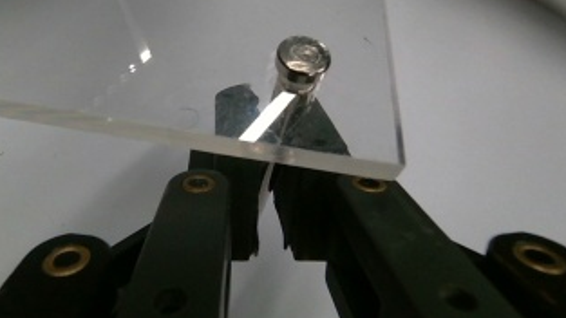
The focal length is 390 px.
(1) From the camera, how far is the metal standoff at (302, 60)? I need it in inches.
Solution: approx. 3.4 in
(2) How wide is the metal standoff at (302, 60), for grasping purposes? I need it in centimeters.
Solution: approx. 1.1 cm
